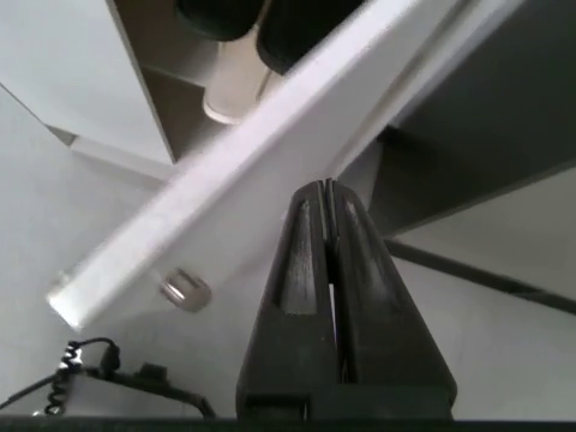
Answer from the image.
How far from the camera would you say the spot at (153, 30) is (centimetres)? 57.7cm.
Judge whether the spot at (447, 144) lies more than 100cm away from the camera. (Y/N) N.
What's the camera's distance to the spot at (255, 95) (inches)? 22.5in.
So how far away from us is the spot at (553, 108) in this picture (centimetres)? 43.1cm.
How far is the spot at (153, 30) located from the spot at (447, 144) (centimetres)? 50.9cm.
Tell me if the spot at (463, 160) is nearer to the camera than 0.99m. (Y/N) Y.
